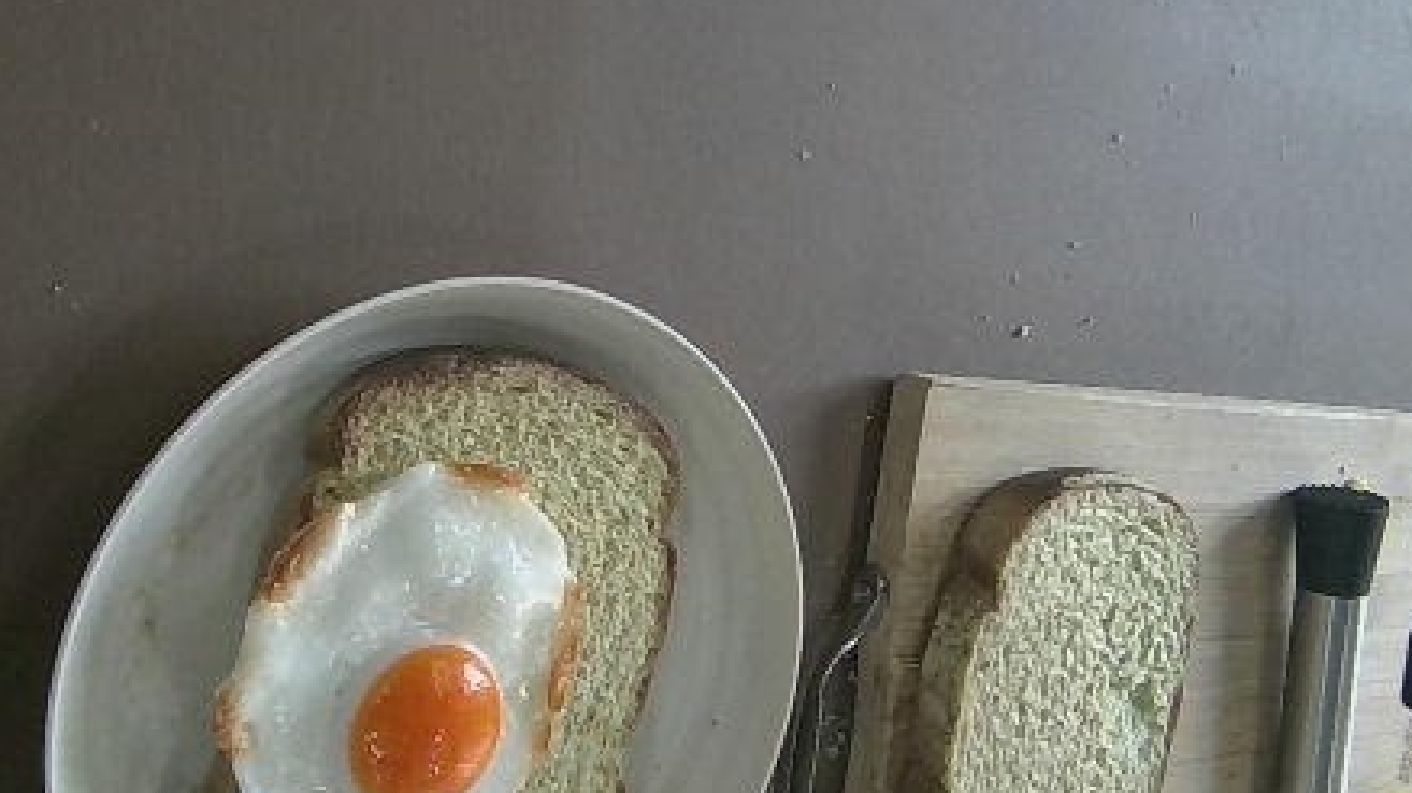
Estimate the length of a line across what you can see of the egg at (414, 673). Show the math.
Real size: about 8.8 cm
Edges: (233, 764), (576, 593)
Size in the image = sqrt((576 - 233)^2 + (764 - 593)^2) = 383 px
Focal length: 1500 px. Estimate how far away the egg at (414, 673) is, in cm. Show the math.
Distance from the camera = focal length * real size / size in the image = 1500 * 8.8 / 383 = 34.5 cm
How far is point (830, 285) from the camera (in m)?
0.444
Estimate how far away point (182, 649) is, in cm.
34.3
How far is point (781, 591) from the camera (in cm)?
41.4
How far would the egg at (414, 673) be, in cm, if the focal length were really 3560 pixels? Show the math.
Distance from the camera = focal length * real size / size in the image = 3560 * 8.8 / 383 = 81.8 cm
